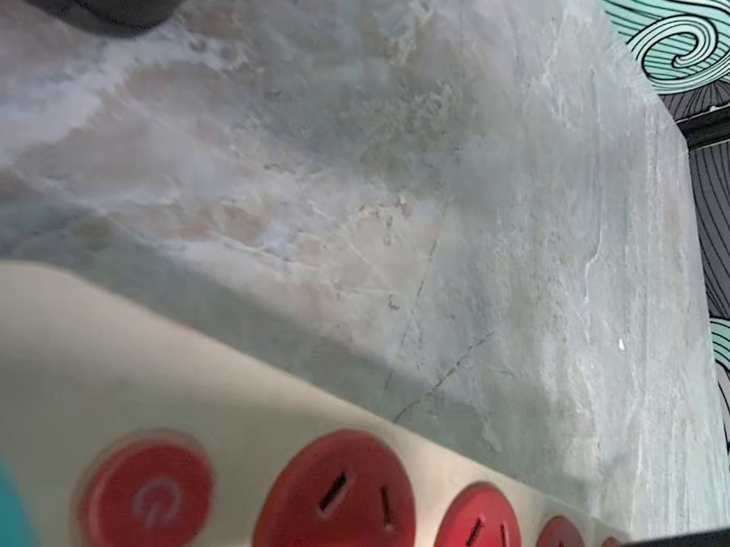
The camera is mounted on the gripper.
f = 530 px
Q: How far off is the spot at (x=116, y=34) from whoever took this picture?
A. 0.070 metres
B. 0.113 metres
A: B
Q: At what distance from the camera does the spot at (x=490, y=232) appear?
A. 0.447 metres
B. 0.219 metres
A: B
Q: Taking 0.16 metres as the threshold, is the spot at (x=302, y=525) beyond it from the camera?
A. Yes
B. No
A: B
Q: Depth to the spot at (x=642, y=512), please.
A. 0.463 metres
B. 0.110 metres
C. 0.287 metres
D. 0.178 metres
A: C
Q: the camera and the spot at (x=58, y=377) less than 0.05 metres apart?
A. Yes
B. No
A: B
